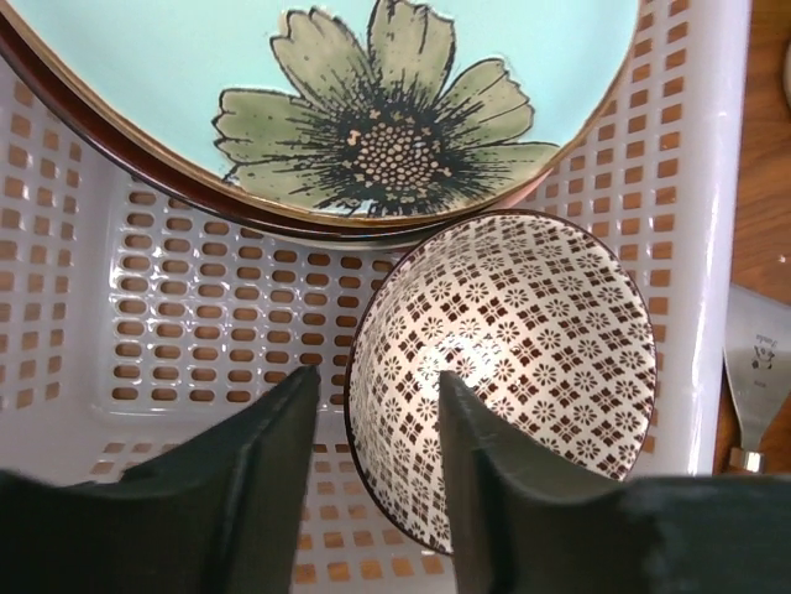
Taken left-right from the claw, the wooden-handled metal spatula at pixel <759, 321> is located 24 centimetres right.
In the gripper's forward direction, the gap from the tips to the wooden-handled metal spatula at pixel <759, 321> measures 11 centimetres.
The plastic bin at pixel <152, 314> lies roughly 12 centimetres from the fingertips.
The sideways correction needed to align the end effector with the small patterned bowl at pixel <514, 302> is 6 centimetres right.
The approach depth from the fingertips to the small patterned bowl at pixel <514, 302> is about 6 centimetres.
